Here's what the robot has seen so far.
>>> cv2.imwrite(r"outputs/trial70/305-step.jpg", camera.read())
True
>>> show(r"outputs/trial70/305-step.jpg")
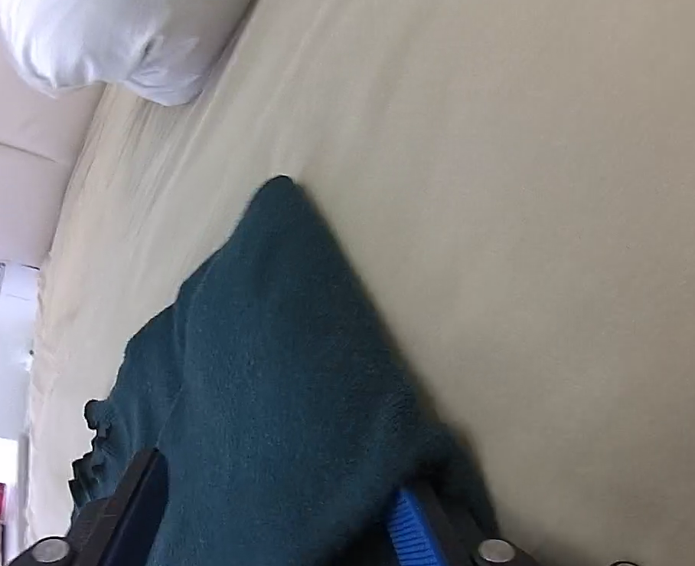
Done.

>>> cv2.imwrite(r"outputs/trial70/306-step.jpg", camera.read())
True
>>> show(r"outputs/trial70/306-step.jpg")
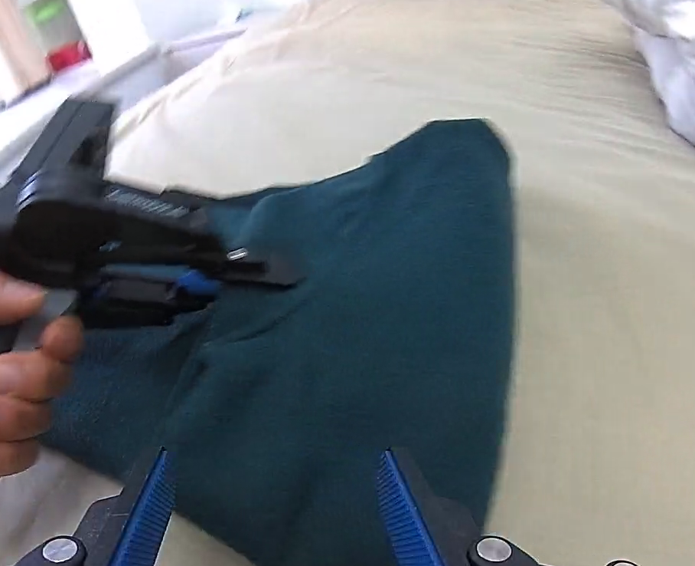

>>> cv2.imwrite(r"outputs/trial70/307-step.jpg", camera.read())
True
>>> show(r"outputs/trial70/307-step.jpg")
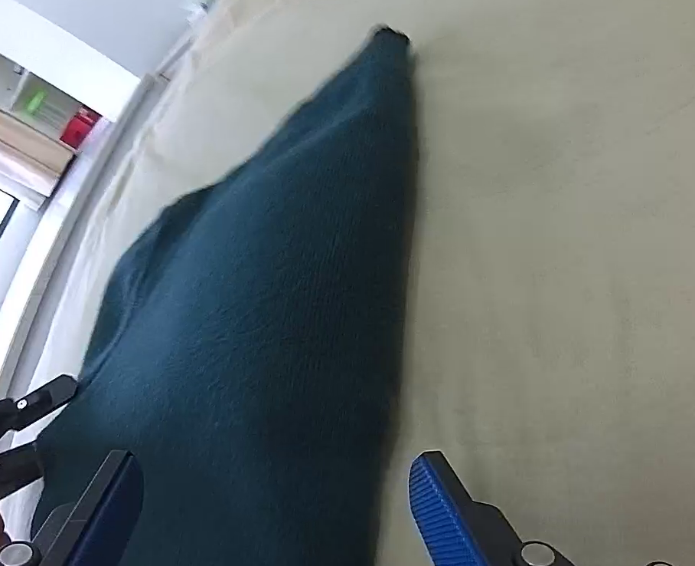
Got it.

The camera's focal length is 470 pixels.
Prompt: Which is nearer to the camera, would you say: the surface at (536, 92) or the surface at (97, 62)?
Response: In the comparison between the surface at (536, 92) and the surface at (97, 62), the closer to the camera is the surface at (536, 92).

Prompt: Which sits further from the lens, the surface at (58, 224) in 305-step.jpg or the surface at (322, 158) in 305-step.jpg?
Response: As for the surface at (322, 158) in 305-step.jpg and the surface at (58, 224) in 305-step.jpg, the farther away is the surface at (58, 224) in 305-step.jpg.

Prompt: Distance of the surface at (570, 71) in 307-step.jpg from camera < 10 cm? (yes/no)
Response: No.

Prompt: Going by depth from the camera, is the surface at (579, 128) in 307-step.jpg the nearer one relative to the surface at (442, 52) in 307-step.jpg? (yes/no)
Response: Yes.

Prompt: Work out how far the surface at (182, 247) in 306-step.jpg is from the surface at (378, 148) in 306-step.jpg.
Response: Taking depth into account, the surface at (182, 247) in 306-step.jpg and the surface at (378, 148) in 306-step.jpg are 31 cm apart.

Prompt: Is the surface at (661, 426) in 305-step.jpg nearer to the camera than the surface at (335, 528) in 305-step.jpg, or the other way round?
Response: When the surface at (335, 528) in 305-step.jpg and the surface at (661, 426) in 305-step.jpg are compared by distance to the camera, the closer is the surface at (661, 426) in 305-step.jpg.

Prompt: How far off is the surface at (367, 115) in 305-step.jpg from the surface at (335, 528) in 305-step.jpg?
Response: Measured in 3D, the distance from the surface at (335, 528) in 305-step.jpg to the surface at (367, 115) in 305-step.jpg is 16 cm.

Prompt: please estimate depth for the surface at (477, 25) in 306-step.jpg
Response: Seen from the camera, the surface at (477, 25) in 306-step.jpg lies at a depth of 87 cm.

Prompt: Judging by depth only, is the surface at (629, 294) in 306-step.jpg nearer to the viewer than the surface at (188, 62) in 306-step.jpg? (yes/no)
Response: Yes.

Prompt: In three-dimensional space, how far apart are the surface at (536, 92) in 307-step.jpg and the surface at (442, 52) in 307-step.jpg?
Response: The surface at (536, 92) in 307-step.jpg and the surface at (442, 52) in 307-step.jpg sit about 9 cm from each other.

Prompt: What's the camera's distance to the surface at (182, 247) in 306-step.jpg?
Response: The photo places the surface at (182, 247) in 306-step.jpg at a depth of 20 cm.

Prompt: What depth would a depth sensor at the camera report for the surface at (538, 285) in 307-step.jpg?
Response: Seen from the camera, the surface at (538, 285) in 307-step.jpg lies at a depth of 17 cm.

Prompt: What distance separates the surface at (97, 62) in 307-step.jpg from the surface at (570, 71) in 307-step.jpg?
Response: The actual distance between the surface at (97, 62) in 307-step.jpg and the surface at (570, 71) in 307-step.jpg is close to 201 cm.

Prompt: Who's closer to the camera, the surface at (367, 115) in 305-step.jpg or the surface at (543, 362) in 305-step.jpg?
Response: Of the surface at (367, 115) in 305-step.jpg and the surface at (543, 362) in 305-step.jpg, the camera is closer to the surface at (543, 362) in 305-step.jpg.

